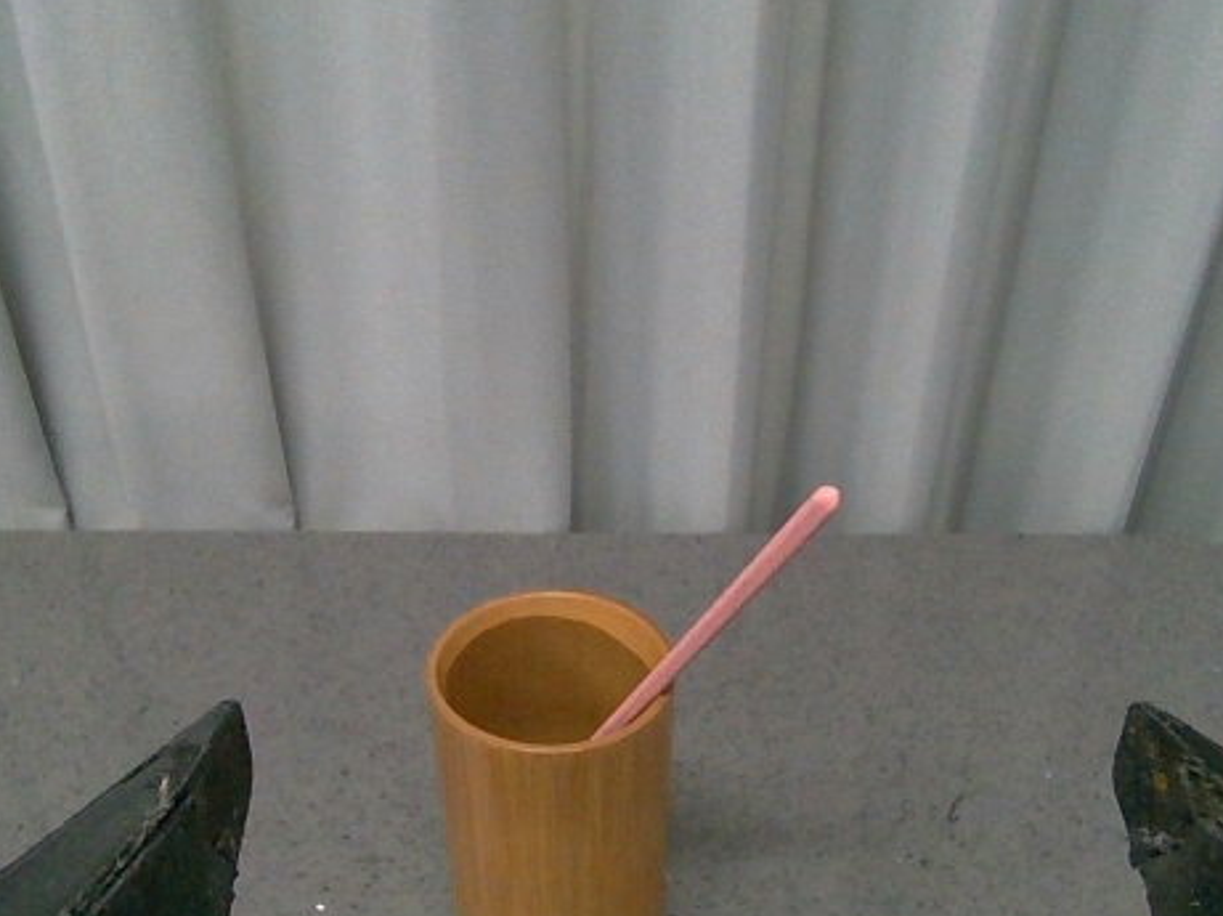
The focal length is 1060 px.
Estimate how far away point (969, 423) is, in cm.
67.4
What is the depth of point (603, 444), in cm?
66.4
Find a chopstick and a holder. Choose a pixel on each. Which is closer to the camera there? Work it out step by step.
Chopstick: pixel (722, 614), depth ≈ 30.3 cm
Holder: pixel (555, 866), depth ≈ 34.0 cm
Comparison: 30.3 < 34.0
Closer: chopstick
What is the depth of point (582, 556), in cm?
63.1
